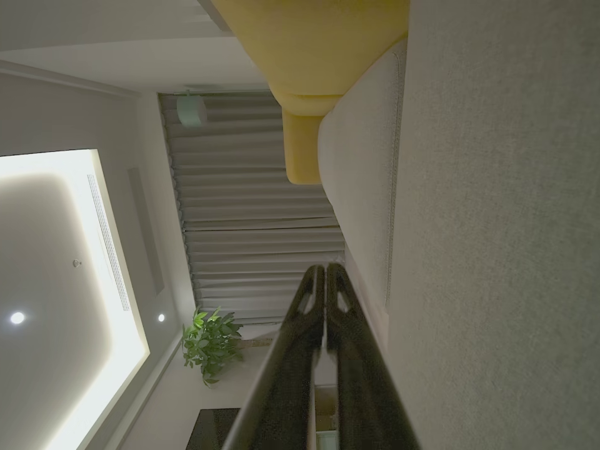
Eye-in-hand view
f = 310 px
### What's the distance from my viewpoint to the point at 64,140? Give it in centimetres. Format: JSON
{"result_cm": 264}

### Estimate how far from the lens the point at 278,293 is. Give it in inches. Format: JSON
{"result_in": 169}

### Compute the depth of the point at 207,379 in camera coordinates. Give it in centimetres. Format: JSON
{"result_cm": 334}

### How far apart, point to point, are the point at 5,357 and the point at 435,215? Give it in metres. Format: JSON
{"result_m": 2.86}

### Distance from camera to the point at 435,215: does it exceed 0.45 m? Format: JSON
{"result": false}

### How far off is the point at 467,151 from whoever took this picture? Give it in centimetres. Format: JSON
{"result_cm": 20}

